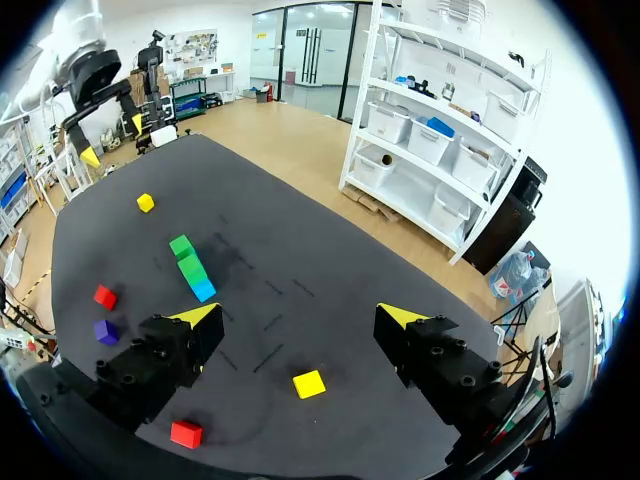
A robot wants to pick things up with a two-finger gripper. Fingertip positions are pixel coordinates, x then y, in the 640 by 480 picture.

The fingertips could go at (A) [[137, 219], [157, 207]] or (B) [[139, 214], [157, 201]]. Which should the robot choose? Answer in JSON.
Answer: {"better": "B", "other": "misses"}

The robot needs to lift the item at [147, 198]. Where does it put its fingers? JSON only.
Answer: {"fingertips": [[137, 217], [152, 196]]}

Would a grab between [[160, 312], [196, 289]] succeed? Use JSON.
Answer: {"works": false, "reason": "finger_hits_object"}

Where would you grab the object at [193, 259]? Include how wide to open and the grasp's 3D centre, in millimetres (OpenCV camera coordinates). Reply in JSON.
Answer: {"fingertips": [[184, 287], [212, 271]], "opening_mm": 52, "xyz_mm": [-162, 70, 283]}

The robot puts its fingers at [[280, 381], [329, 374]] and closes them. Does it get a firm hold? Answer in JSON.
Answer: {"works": true}

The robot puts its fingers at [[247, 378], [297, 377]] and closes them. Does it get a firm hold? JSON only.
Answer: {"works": false, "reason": "finger_hits_object"}

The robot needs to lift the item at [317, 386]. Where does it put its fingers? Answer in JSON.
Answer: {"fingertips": [[287, 391], [325, 378]]}

